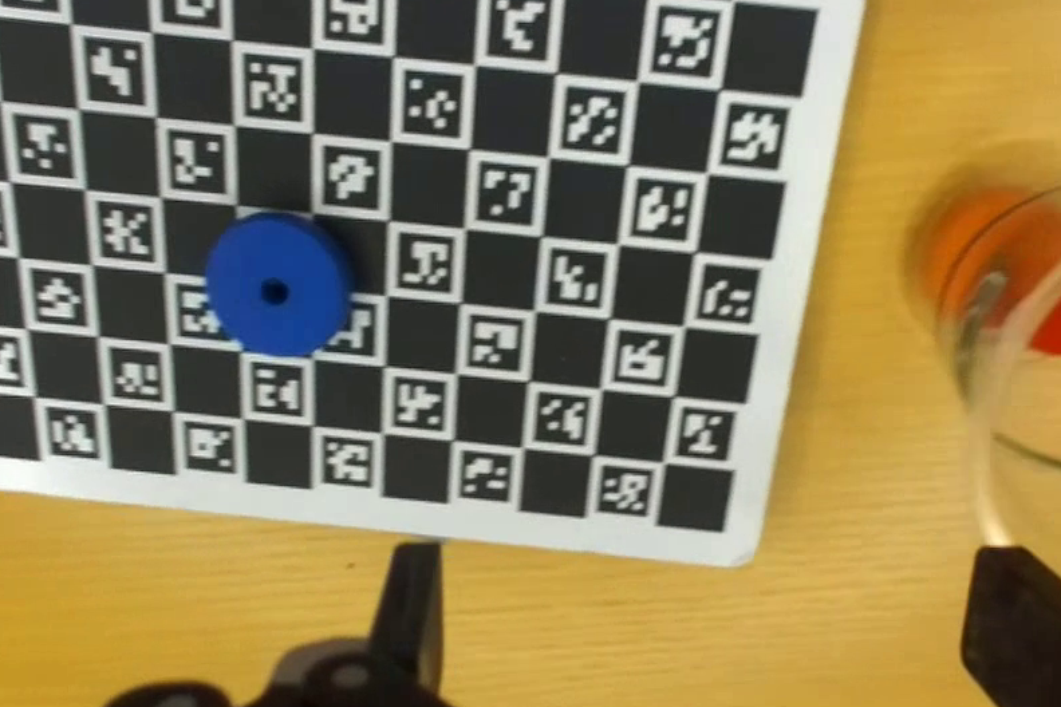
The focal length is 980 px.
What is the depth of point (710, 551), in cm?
28.7
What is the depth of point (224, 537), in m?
0.323
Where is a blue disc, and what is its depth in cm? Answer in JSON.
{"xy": [277, 259], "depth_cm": 25.2}
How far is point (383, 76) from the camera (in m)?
0.243
